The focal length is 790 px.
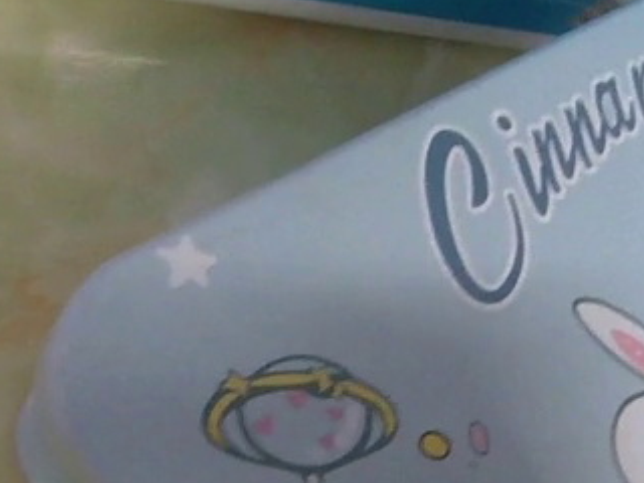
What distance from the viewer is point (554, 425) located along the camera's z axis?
92 millimetres

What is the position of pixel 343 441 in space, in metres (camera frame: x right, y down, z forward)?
(0.002, 0.021, 0.082)

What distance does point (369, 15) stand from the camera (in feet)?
0.583

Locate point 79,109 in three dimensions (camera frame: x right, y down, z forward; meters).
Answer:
(-0.049, -0.027, 0.160)

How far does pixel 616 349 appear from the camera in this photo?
0.099m

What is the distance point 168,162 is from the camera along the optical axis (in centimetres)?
16.4

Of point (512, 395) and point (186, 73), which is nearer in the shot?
point (512, 395)

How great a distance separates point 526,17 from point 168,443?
0.145 m

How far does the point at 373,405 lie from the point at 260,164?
9.8 centimetres

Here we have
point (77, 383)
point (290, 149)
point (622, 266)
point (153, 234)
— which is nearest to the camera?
point (77, 383)

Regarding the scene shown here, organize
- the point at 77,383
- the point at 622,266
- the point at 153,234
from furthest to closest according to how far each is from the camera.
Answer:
the point at 153,234, the point at 622,266, the point at 77,383

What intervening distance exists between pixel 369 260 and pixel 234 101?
3.80 inches

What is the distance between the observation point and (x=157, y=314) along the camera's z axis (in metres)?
0.080

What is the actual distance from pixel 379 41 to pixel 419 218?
116 mm

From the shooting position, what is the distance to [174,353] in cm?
7.9

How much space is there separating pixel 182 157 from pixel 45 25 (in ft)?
0.128

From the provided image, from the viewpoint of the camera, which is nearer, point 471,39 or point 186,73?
point 186,73

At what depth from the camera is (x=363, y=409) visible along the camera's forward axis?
0.274 ft

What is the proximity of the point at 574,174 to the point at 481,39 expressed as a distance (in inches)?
3.96

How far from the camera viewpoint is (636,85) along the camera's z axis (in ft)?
0.384

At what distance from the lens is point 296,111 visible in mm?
183

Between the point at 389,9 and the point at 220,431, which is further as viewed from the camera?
the point at 389,9

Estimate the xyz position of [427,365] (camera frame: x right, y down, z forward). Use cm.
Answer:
(1.2, 1.4, 8.8)
